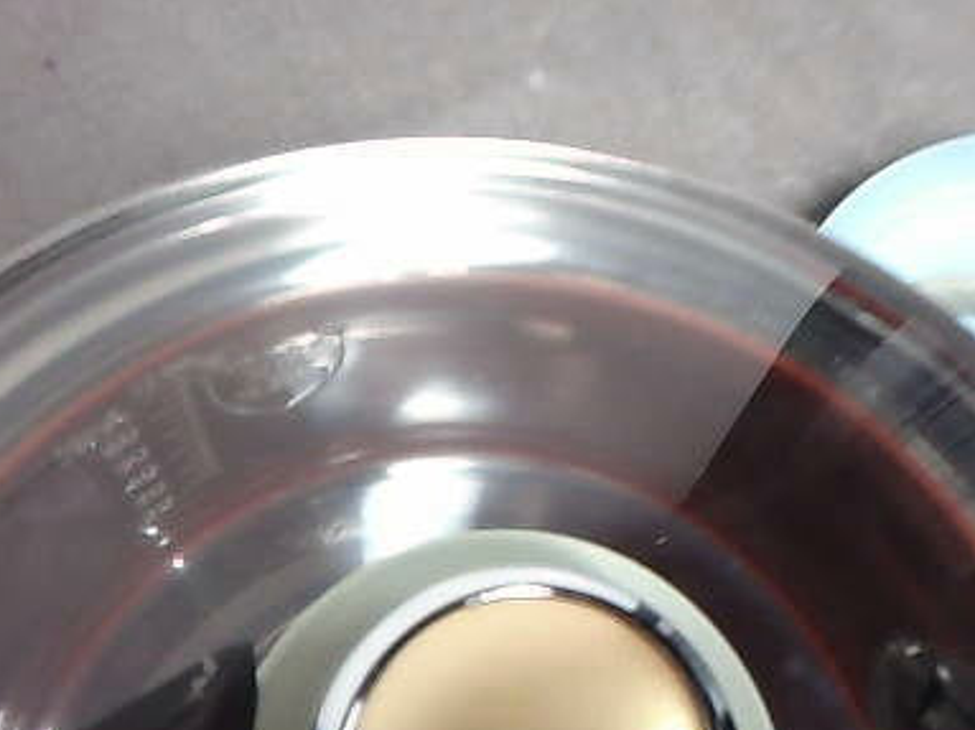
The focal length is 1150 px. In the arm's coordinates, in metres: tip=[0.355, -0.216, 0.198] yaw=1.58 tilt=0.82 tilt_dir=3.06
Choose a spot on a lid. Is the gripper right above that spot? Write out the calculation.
Lid: pixel (286, 372)
Where the gripper would land: (568, 677)
Error right in the image ≈ -0.048 m
Error up in the image ≈ 0.078 m
Image right, in the arm's axes = (cos(yaw), sin(yaw)) = (cos(1.58), sin(1.58)) = (-0.009, 1.000)
Image up, in the arm's axes = (-sin(yaw), cos(yaw)) = (-1.000, -0.009)
Move = error right × image right + error up × image up = -0.048 × (-0.009, 1.000) + 0.078 × (-1.000, -0.009) = (-0.078, -0.049) m
Target = tip + move = (0.355, -0.216) + (-0.078, -0.049) = (0.277, -0.265) m
Distance to move = √((-0.078)² + (-0.049)²) = 0.092 m
Lined up (within 0.02 m)? 0.092 ≥ 0.02, so no
